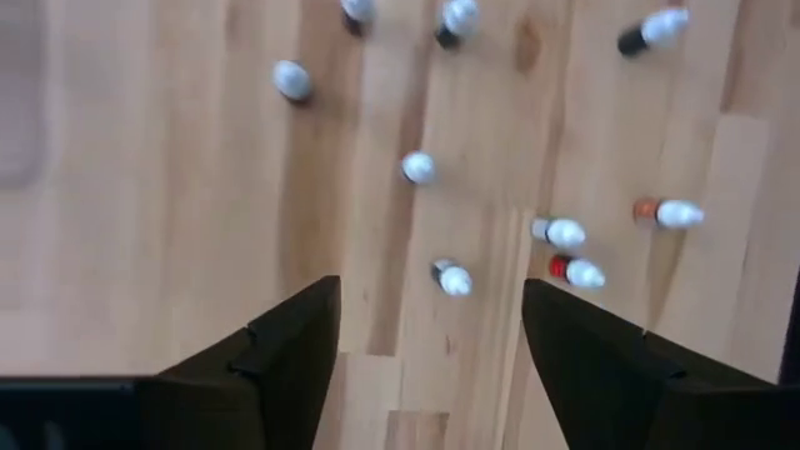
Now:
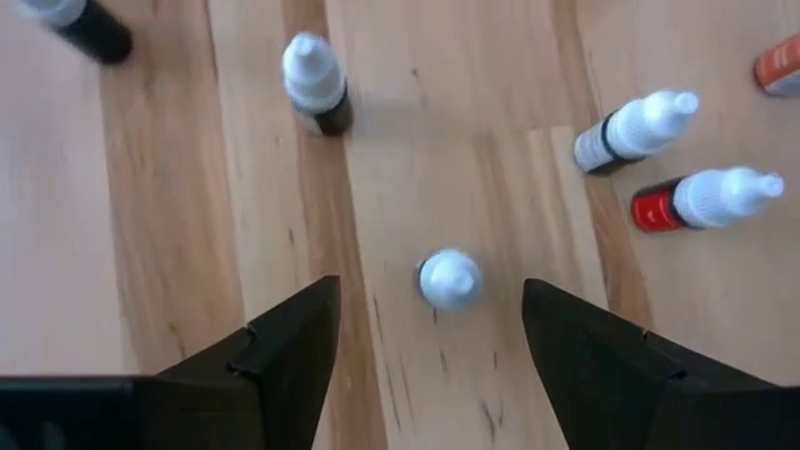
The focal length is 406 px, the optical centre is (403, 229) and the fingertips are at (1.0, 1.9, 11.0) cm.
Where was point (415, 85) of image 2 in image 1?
[462, 165]
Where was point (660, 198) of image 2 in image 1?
[562, 263]
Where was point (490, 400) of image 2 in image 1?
[451, 335]
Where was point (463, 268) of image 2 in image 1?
[464, 279]
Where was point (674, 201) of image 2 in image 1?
[566, 268]
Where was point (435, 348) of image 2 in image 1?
[432, 304]
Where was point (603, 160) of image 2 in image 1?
[542, 238]
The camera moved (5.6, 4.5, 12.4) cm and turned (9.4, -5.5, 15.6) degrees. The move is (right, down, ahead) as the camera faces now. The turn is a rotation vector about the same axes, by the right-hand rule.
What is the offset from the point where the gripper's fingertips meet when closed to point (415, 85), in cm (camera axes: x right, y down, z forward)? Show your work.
Same point in image 1: (462, 165)
Lens distortion: small
With the camera's turn undone = (462, 165) rotated by (-9.4, 5.5, -15.6) degrees = (490, 212)
Shift in y = 212 − 85 = 127 px
Pixels from centre = 212 − 229 = -17 px
Depth = (focal length × move down − pixels from centre × move ahead) ÷ shift = (406 × 4.5 − (-17) × 12.4) ÷ 127 = (1827 − (-210.8)) ÷ 127 = 2037.8 ÷ 127 = 16.0 cm
Right of the camera = (x − centre x) × depth ÷ focal length = (415 − 403) × 16.0 ÷ 406 = 0.5 cm
Down from the camera = (y − centre y) × depth ÷ focal length = (85 − 229) × 16.0 ÷ 406 = -5.7 cm
From the fingertips = (right, down, depth) − fingertips = (0.5, -5.7, 16.0) − (1.0, 1.9, 11.0) = (-0.5, -7.6, 5.0) cm
Would closing now pinch that exact spot? no
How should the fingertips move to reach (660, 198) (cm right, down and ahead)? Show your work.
Same point in image 1: (562, 263)
Lens distortion: small
With the camera's turn undone = (562, 263) rotated by (-9.4, 5.5, -15.6) degrees = (625, 281)
Shift in y = 281 − 198 = 83 px
Pixels from centre = 281 − 229 = 52 px
Depth = (focal length × move down − pixels from centre × move ahead) ÷ shift = (406 × 4.5 − 52 × 12.4) ÷ 83 = (1827 − 644.8) ÷ 83 = 1182.2 ÷ 83 = 14.2 cm
Right of the camera = (x − centre x) × depth ÷ focal length = (660 − 403) × 14.2 ÷ 406 = 9.0 cm
Down from the camera = (y − centre y) × depth ÷ focal length = (198 − 229) × 14.2 ÷ 406 = -1.1 cm
From the fingertips = (right, down, depth) − fingertips = (9.0, -1.1, 14.2) − (1.0, 1.9, 11.0) = (8.0, -3.0, 3.2) cm
Would closing now pinch that exact spot? no
